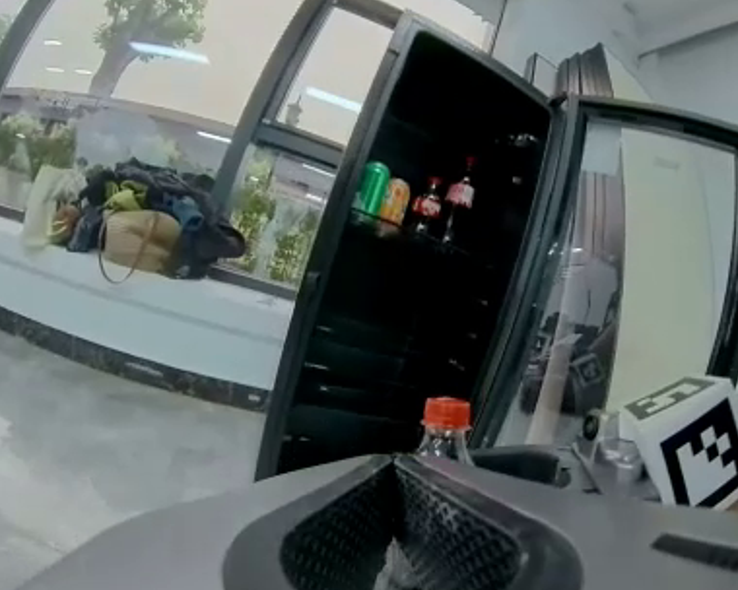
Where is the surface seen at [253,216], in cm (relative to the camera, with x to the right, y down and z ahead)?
(-48.6, -33.4, 119.2)

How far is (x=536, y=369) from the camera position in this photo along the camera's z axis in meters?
0.481

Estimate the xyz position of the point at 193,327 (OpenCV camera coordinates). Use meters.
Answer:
(-0.586, 0.099, 0.903)

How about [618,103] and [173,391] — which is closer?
[618,103]

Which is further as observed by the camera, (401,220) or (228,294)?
(228,294)

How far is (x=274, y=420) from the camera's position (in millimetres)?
419

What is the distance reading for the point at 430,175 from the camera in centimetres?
61.5

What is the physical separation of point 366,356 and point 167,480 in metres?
0.560

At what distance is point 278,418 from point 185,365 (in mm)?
694

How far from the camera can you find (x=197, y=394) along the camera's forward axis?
92.3 cm

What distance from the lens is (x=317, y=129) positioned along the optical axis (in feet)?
3.897

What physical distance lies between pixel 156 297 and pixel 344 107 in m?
1.076

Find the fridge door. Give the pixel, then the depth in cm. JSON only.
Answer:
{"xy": [653, 255], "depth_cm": 39.2}

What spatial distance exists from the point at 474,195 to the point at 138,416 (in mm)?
1082

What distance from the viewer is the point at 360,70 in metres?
1.199

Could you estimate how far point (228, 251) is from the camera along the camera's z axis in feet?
3.538

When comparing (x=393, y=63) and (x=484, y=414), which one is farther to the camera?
(x=484, y=414)

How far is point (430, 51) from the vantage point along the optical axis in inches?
17.24
